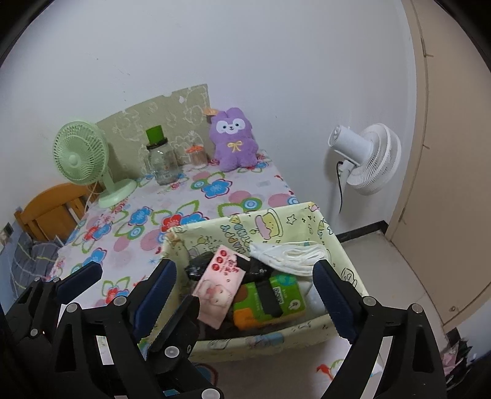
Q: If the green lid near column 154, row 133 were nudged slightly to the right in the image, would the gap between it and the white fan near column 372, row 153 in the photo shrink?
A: Yes.
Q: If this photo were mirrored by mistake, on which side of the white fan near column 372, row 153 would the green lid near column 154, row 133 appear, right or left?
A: Right.
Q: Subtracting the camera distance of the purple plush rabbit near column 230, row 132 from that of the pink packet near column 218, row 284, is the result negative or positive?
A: Negative.
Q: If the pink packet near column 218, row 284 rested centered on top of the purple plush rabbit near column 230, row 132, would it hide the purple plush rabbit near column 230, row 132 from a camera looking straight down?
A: No.
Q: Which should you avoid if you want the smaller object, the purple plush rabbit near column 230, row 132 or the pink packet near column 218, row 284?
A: The purple plush rabbit.
